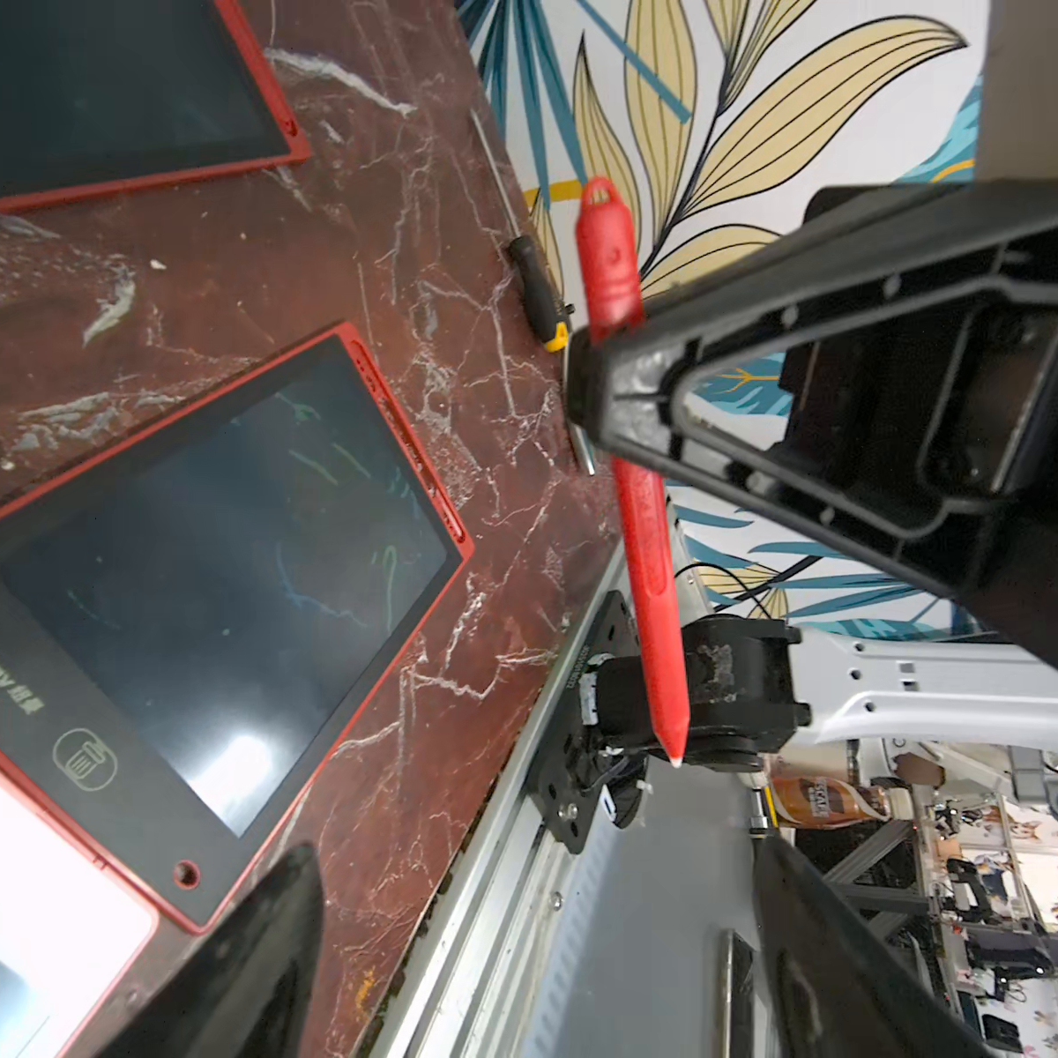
Is the breadth of the tablet at <160, 629> smaller than 59 mm?
(A) Yes (B) No
B
longest dimension the tablet at <160, 629>
(A) 491 mm (B) 230 mm (C) 107 mm (D) 50 mm
B
Compare the depth of the red stylus at <606, 240> and the tablet at <160, 629>; which is closer to the camera?
(A) the red stylus (B) the tablet
A
